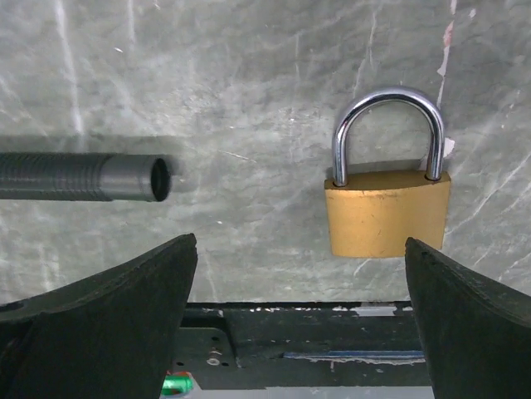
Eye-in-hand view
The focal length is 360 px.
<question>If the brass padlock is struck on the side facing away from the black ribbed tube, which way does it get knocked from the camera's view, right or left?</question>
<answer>left</answer>
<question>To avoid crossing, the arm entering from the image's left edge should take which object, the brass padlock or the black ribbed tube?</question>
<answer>the black ribbed tube</answer>
